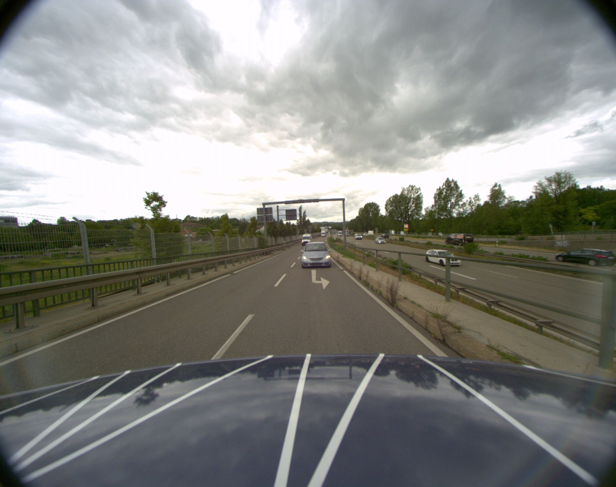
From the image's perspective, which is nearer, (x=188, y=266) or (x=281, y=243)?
(x=188, y=266)

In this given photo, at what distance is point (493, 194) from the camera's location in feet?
184

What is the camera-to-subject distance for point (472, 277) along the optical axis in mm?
16874

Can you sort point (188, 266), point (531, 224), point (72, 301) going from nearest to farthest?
1. point (72, 301)
2. point (188, 266)
3. point (531, 224)

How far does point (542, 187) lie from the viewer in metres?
42.9

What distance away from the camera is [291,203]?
30.0m

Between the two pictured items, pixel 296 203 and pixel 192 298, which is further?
pixel 296 203

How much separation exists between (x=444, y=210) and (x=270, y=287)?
263ft

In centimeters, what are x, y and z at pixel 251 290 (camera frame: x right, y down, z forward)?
(-210, 163, 789)

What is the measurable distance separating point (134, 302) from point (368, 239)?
6671 cm

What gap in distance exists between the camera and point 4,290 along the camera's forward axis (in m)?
4.17

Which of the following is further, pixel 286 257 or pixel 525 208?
pixel 525 208

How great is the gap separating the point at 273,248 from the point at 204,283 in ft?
62.1

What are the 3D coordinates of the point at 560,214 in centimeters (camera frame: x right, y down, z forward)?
(4905, -613, 4213)

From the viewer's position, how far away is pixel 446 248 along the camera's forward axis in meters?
31.7

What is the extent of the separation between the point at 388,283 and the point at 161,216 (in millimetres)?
11660

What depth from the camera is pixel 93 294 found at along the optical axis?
5069 millimetres

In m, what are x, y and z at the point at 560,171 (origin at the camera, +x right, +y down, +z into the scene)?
(47.52, -14.11, 40.82)

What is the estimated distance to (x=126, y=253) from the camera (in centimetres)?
724

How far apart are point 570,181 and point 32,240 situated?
66.3 metres

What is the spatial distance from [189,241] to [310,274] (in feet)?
20.8

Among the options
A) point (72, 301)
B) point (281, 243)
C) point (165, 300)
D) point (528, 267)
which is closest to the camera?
point (72, 301)

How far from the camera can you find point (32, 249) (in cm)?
481
